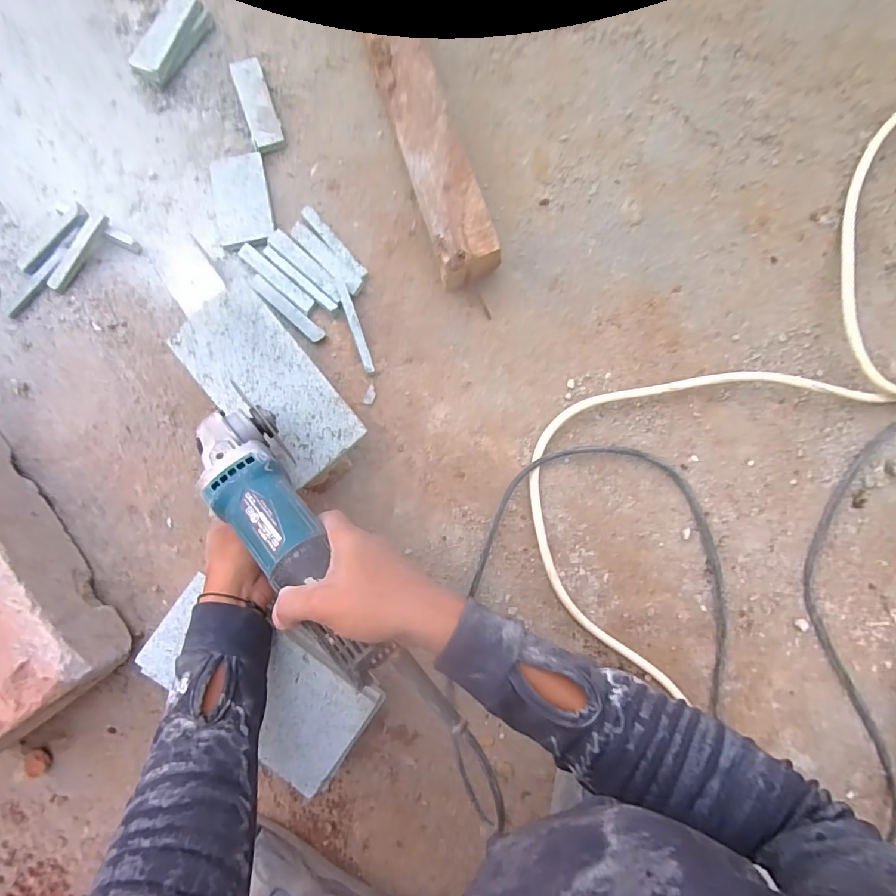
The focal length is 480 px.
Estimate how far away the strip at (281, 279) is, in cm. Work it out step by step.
Endpoints: (241, 247), (311, 310)
Physical size ≈ 10.2 cm
Apparent size = √((311 − 241)² + (310 − 247)²) = 94 px
Distance = focal length × physical size / apparent size = 480 × 10.2 / 94 = 52.1 cm
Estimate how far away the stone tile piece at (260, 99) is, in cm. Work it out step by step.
Endpoints: (243, 59), (272, 150)
Physical size ≈ 10.5 cm
Apparent size = √((272 − 243)² + (150 − 59)²) = 96 px
Distance = focal length × physical size / apparent size = 480 × 10.5 / 96 = 52.5 cm
